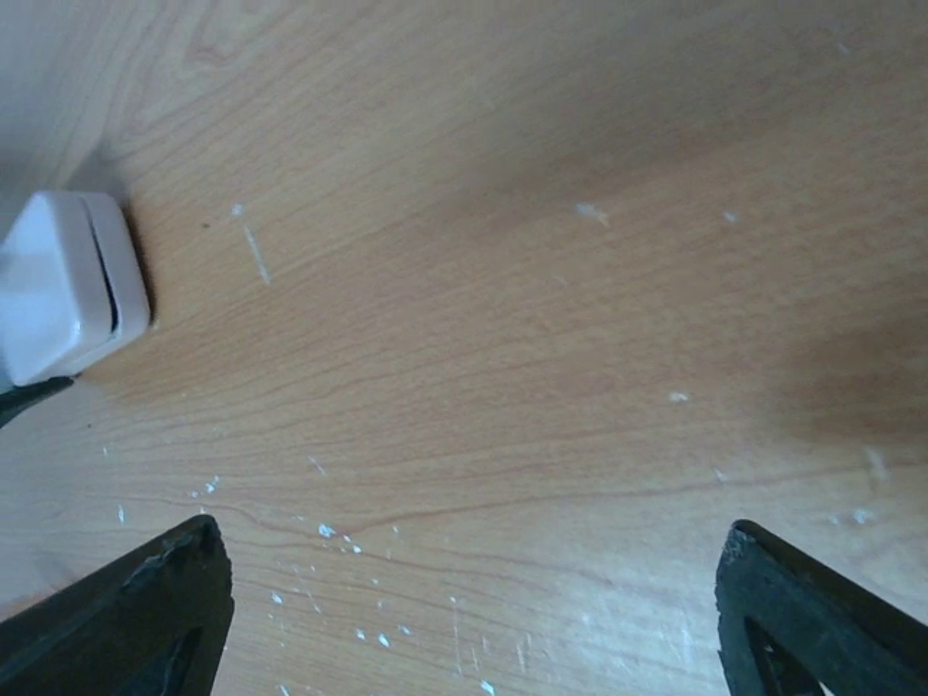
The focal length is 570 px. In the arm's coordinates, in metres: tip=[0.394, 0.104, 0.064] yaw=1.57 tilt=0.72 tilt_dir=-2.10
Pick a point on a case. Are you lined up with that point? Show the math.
Case: at (65, 283)
Where the gripper would land if lowered vertically: (607, 453)
Offset right in the picture ~ -0.226 m
Offset up in the picture ~ 0.041 m
Picture right, in the arm's axes = (cos(yaw), sin(yaw)) = (cos(1.57), sin(1.57)) = (0.001, 1.000)
Picture up, in the arm's axes = (-sin(yaw), cos(yaw)) = (-1.000, 0.001)
Move = offset right * picture right + offset up * picture up = -0.226 * (0.001, 1.000) + 0.041 * (-1.000, 0.001) = (-0.041, -0.226) m
Target = tip + move = (0.394, 0.104) + (-0.041, -0.226) = (0.353, -0.122) m
Length of the move = sqrt((-0.041)**2 + (-0.226)**2) = 0.230 m
Lined up (within 0.02 m)? 0.230 >= 0.02, so no
